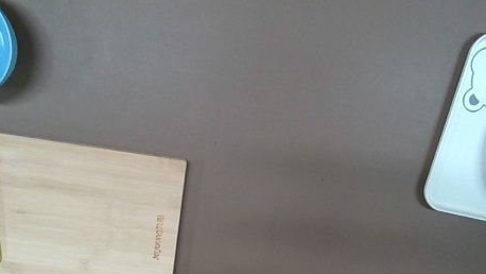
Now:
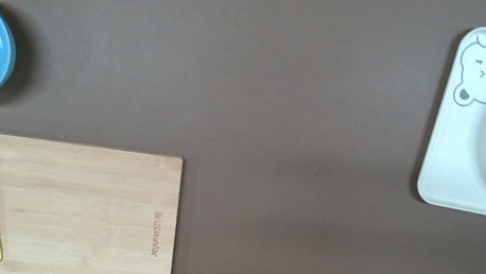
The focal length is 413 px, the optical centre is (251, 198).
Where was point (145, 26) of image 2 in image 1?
[151, 25]
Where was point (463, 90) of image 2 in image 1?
[472, 96]
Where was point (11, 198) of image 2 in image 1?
[10, 198]
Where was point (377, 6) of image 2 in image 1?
[387, 9]
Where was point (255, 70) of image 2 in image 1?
[261, 72]
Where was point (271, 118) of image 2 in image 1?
[277, 121]
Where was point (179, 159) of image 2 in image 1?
[183, 162]
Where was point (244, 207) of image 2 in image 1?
[248, 211]
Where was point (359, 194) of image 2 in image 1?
[365, 200]
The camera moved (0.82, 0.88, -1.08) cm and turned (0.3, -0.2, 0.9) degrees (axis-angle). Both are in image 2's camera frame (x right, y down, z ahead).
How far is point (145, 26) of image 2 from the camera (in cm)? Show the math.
Same point in image 1: (151, 25)
Lens distortion: small
With the camera's turn undone = (151, 25) rotated by (-0.3, 0.2, -0.9) degrees = (150, 29)
Shift in x = 150 - 145 = 5 px, too small to triangulate
Depth ≈ 55.8 cm
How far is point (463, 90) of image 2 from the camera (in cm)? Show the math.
Same point in image 1: (472, 96)
Lens distortion: small
With the camera's turn undone = (472, 96) rotated by (-0.3, 0.2, -0.9) degrees = (472, 95)
Shift in x = 472 - 463 = 9 px, too small to triangulate
Depth ≈ 61.1 cm
